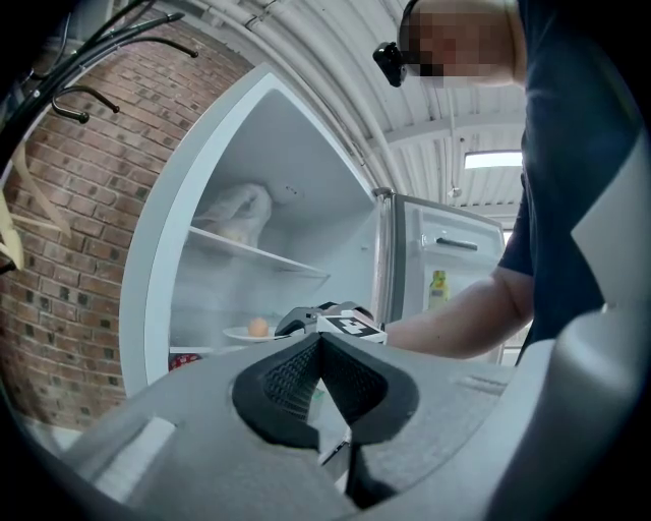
Question: Farther one, the point at (457, 225) or the point at (442, 176)?
Answer: The point at (442, 176)

Question: I want to know how far the point at (458, 236) is from the camera. Write numbers in words.
Answer: Thirty-eight centimetres

Question: From the camera's point of view, is the point at (294, 283) or the point at (234, 155) farther away?
Answer: The point at (294, 283)

Question: Is the point at (198, 234) nearer the camera than the point at (265, 372) is?
Answer: No

Question: The point at (234, 155) is how far from the point at (294, 283)? Write numbers in words.
Answer: Forty-seven centimetres

Question: how far is the point at (442, 176) from the point at (457, 225) in real life
Write numbers in words.
Answer: Two hundred thirty-one centimetres

